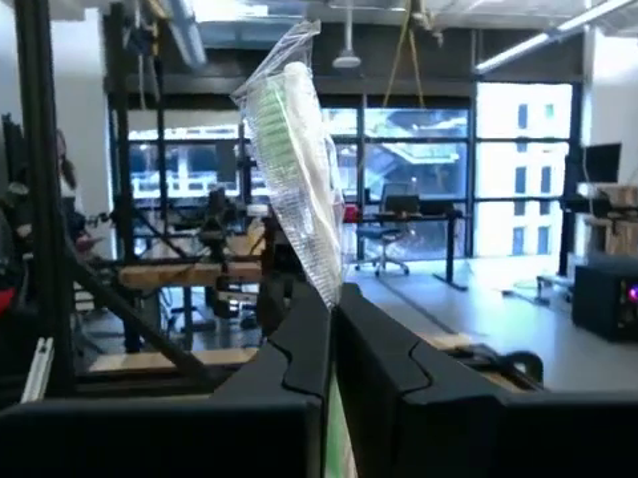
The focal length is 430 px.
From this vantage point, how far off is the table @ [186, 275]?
Estimated at 160.9 centimeters.
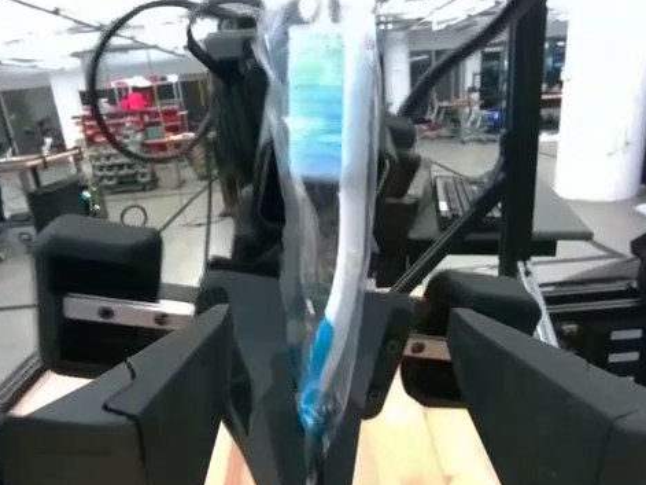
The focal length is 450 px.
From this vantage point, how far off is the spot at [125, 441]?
Estimated at 5.4 centimeters.
